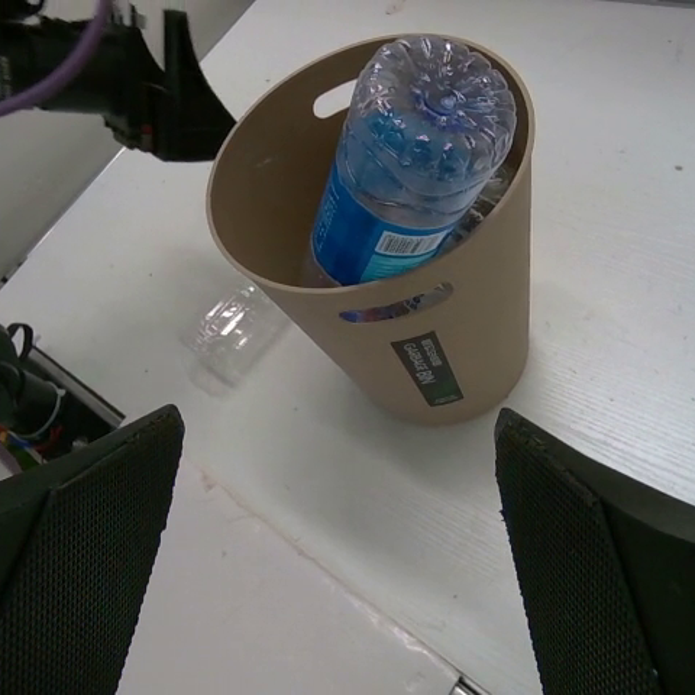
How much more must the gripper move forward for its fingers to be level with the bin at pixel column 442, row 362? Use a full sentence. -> The approach depth from the fingertips to the bin is about 5.9 inches.
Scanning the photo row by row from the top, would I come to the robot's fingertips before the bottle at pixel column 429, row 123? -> No.
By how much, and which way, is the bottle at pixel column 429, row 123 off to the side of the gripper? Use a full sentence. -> The left/right displacement of the bottle at pixel column 429, row 123 relative to the tool tip is 1.2 inches to the right.
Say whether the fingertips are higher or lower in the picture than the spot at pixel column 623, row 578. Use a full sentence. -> In the picture, the fingertips appear higher than the spot at pixel column 623, row 578.
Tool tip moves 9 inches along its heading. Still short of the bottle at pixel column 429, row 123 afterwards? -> no
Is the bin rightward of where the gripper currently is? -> yes
